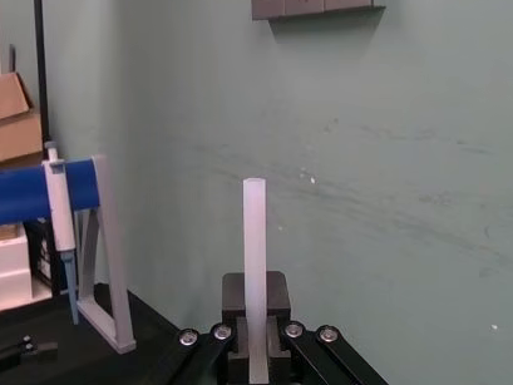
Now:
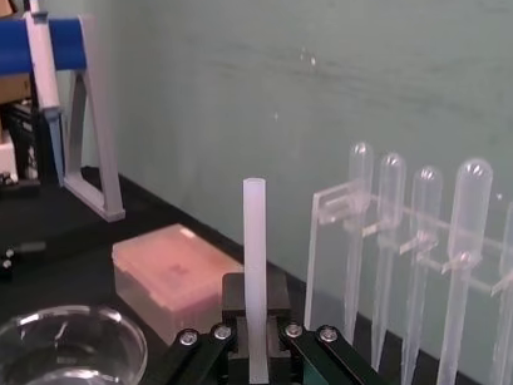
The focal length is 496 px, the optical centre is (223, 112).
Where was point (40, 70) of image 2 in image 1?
[57, 216]
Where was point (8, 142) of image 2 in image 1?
[21, 235]
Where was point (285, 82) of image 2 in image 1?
[287, 197]
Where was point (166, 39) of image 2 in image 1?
[174, 145]
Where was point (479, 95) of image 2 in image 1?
[468, 228]
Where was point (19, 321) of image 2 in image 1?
out of view
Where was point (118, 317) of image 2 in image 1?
out of view
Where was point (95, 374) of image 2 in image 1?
out of view
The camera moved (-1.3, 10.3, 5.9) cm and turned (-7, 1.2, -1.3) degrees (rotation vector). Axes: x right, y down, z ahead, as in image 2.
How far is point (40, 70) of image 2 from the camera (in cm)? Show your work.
Same point in image 1: (57, 216)
Lens distortion: small
Corrected for the turn = (57, 216) rotated by (7, -1.2, 1.3) degrees = (47, 151)
Parallax in y = 151 - 70 = 81 px
Pixels from centre = 151 - 112 = 39 px
Depth = (focal length * move down - pixels from centre * move ahead) / parallax = (496 * 10.3 - 39 * 5.9) / 81 = (5108.8 - 230.1) / 81 = 4878.7 / 81 = 60.2 cm
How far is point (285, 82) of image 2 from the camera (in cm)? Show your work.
Same point in image 1: (287, 197)
Lens distortion: small
Corrected for the turn = (287, 197) rotated by (7, -1.2, 1.3) degrees = (274, 137)
Parallax in y = 137 - 82 = 55 px
Pixels from centre = 137 - 112 = 25 px
Depth = (focal length * move down - pixels from centre * move ahead) / parallax = (496 * 10.3 - 25 * 5.9) / 55 = (5108.8 - 147.5) / 55 = 4961.3 / 55 = 90.2 cm
